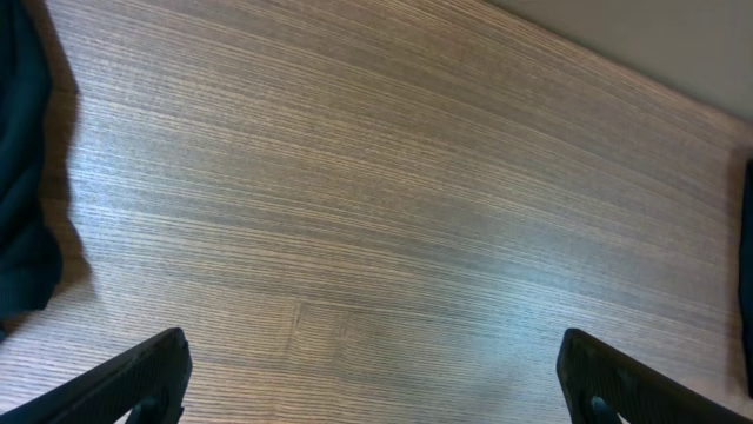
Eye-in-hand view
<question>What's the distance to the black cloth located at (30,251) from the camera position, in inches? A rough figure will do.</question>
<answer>8</answer>
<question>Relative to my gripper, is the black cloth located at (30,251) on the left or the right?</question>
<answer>left</answer>
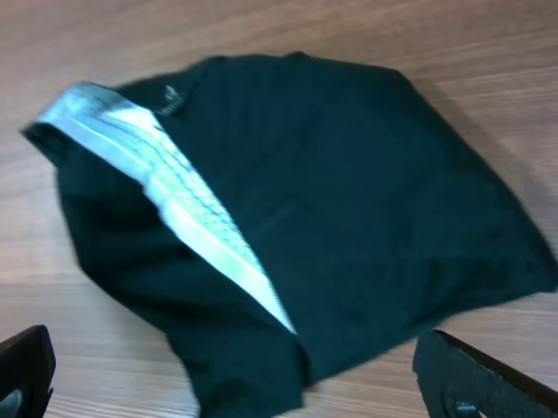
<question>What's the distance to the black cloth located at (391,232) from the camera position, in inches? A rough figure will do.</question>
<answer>11</answer>
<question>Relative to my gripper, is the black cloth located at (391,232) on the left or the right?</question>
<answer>right</answer>
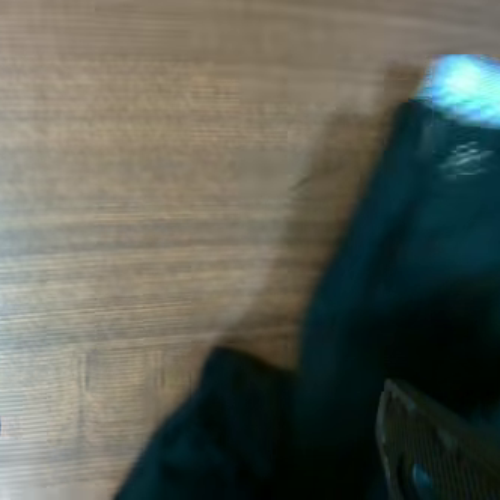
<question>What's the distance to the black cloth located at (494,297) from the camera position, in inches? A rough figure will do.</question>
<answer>11</answer>
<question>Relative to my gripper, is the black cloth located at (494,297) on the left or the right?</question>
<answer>right</answer>
